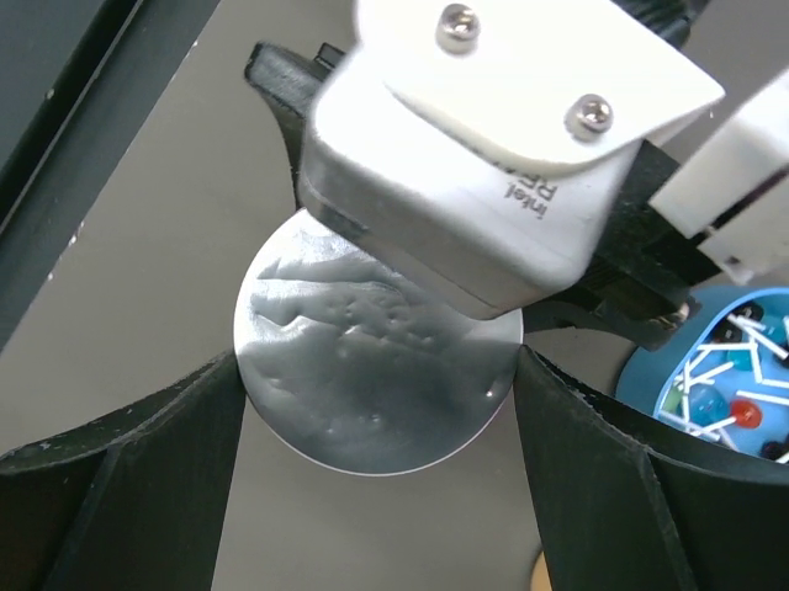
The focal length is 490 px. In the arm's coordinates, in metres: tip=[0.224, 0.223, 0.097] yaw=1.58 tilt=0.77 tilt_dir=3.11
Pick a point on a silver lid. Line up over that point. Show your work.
Silver lid: at (374, 378)
Going straight down, the gripper lands at: (382, 364)
Gap right in the picture ≈ -0.002 m
Gap up in the picture ≈ -0.001 m
Picture right, in the arm's axes = (cos(yaw), sin(yaw)) = (cos(1.58), sin(1.58)) = (-0.009, 1.000)
Picture up, in the arm's axes = (-sin(yaw), cos(yaw)) = (-1.000, -0.009)
Move = gap right × picture right + gap up × picture up = -0.002 × (-0.009, 1.000) + (-0.001) × (-1.000, -0.009) = (0.001, -0.002) m
Goal = tip + move = (0.224, 0.223) + (0.001, -0.002) = (0.225, 0.221) m
Length of the move = √(0.001² + (-0.002)²) = 0.002 m
Lined up already (within 0.02 m)? 0.002 < 0.02, so yes
